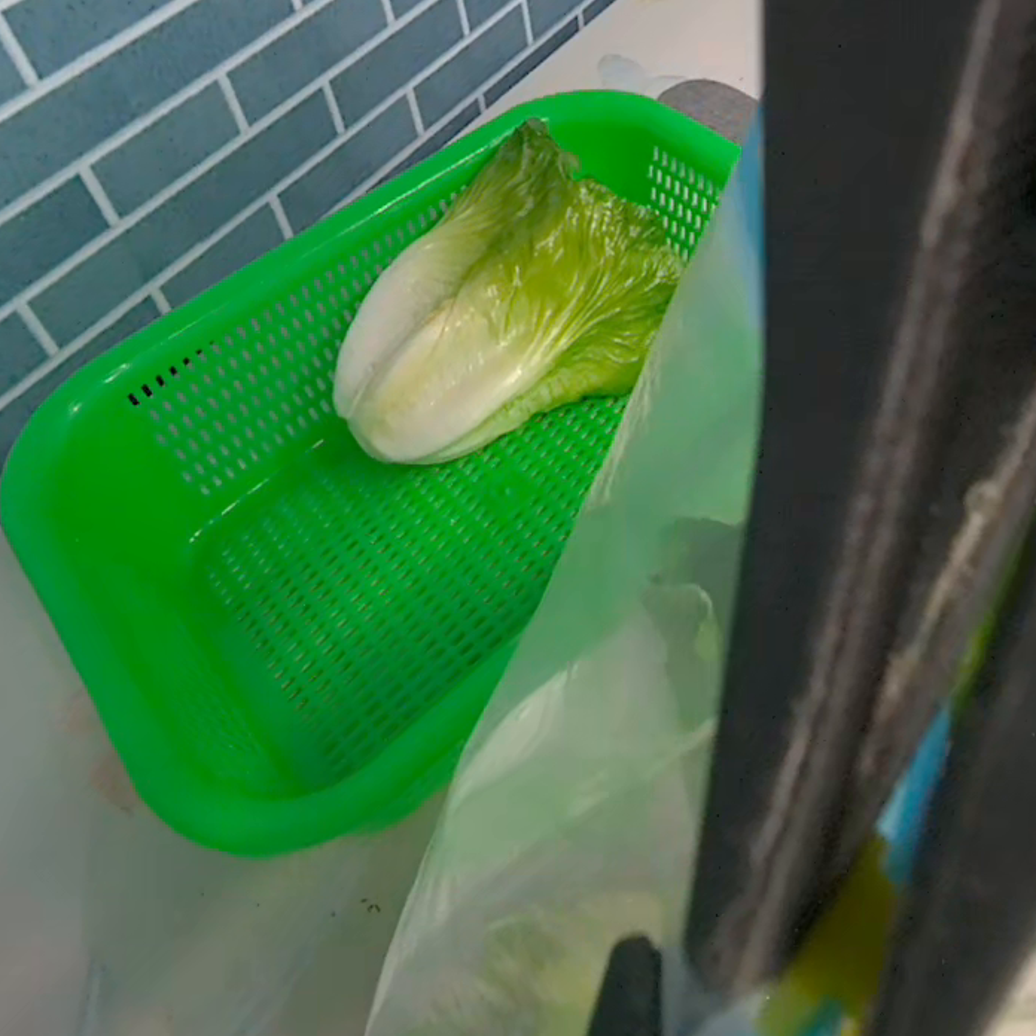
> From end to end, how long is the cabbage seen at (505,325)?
Somewhere around 16.4 cm.
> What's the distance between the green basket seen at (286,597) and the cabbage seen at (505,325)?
About 16.3 cm.
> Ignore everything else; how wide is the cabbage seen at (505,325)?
About 10.9 cm across.
